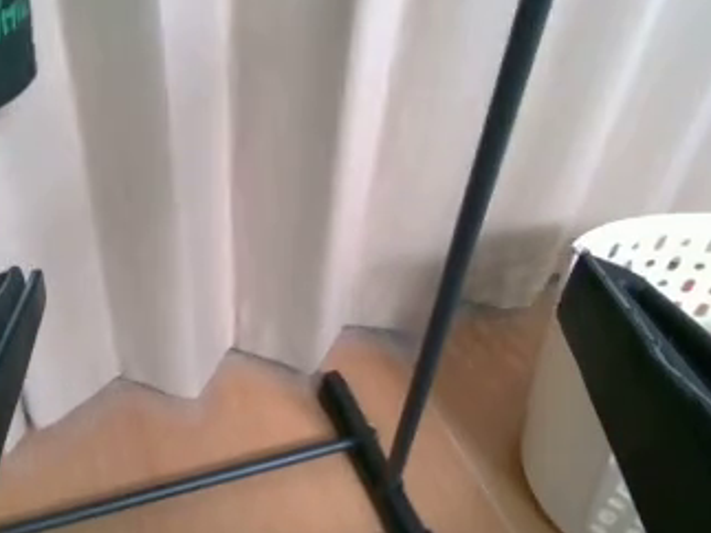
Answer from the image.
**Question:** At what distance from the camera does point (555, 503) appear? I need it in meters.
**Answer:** That's 0.931 meters.

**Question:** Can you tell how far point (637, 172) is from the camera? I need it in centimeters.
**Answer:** 118.1 centimeters from the camera.

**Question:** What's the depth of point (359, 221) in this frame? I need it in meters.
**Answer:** The depth is 1.034 meters.

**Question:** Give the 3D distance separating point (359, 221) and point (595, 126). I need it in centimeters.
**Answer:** I get 33.4 centimeters.

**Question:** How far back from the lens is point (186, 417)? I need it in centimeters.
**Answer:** It's roughly 100.5 centimeters from the lens.

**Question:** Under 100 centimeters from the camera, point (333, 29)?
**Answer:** Yes

